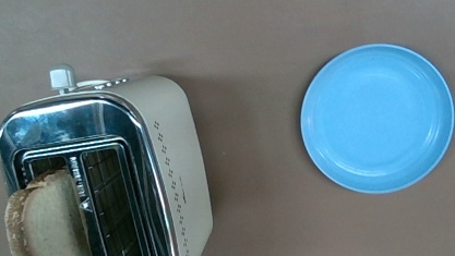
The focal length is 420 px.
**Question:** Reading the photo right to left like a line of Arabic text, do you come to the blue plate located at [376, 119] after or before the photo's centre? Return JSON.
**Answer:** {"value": "before"}

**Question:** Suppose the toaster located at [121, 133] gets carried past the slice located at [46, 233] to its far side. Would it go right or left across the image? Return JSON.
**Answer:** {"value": "left"}

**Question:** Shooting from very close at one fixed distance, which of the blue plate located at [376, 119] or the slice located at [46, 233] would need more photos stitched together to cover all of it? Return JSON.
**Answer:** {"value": "the blue plate"}

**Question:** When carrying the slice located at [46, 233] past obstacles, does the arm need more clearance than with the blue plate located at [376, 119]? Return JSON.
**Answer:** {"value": "no"}

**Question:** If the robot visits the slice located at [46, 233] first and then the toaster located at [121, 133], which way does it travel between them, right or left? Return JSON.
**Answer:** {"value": "right"}

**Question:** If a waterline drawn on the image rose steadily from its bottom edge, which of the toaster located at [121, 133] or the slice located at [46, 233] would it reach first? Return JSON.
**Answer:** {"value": "the slice"}

